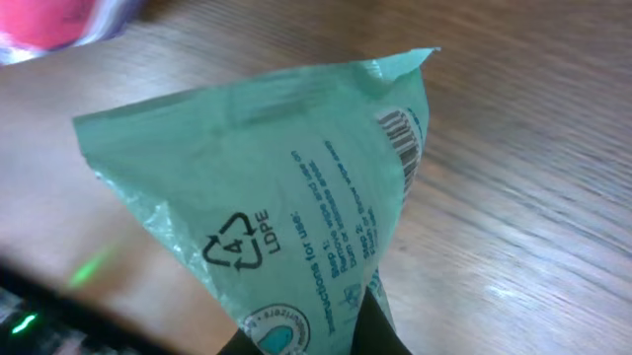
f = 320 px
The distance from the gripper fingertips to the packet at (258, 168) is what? roughly 0.053 metres
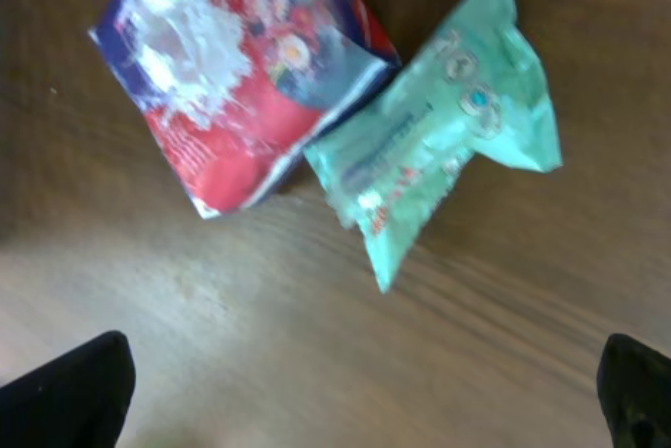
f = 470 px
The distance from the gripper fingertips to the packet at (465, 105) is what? roughly 0.104 metres
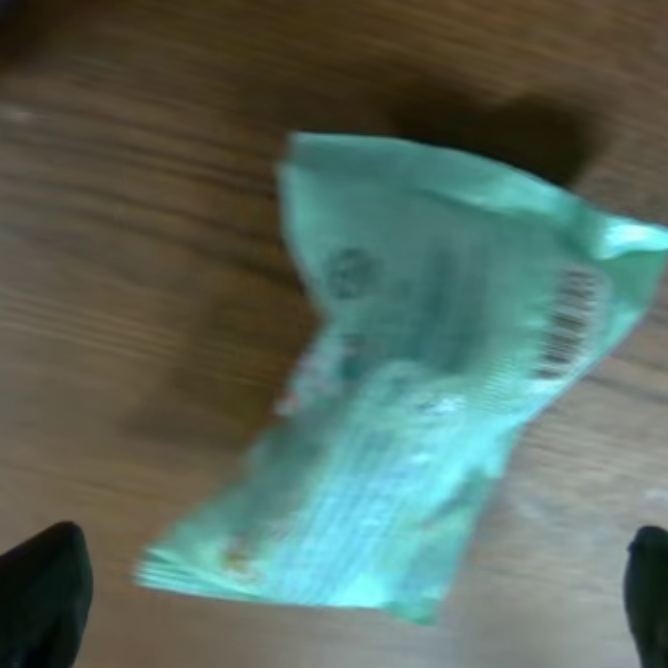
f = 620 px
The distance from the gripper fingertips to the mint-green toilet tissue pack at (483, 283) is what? roughly 0.054 metres
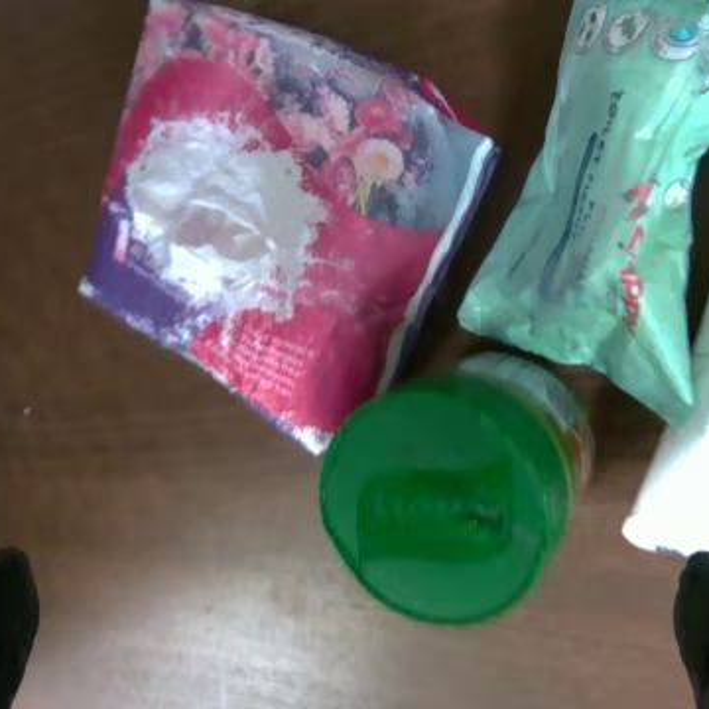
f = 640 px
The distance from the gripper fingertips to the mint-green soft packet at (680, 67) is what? roughly 0.152 metres
